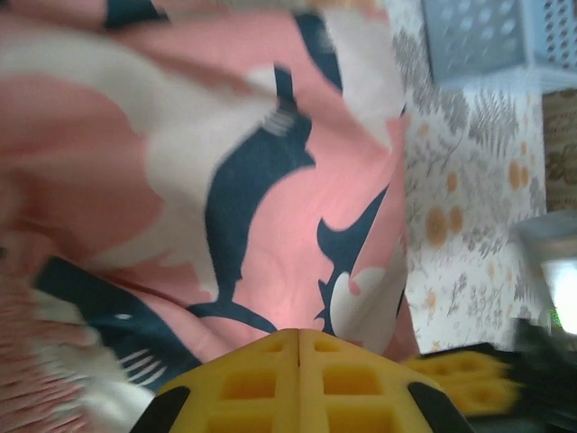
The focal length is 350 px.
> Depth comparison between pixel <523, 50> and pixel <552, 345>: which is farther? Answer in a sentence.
Pixel <523, 50> lies farther out.
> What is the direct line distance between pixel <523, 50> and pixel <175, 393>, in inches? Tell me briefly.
approx 12.5 inches
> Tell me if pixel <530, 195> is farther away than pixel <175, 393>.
Yes.
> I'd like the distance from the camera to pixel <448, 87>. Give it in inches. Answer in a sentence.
It's roughly 13.7 inches from the lens.
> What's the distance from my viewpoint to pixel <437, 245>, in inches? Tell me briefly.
Maybe 13.0 inches.
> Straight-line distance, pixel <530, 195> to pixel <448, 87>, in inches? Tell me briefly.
About 10.3 inches.
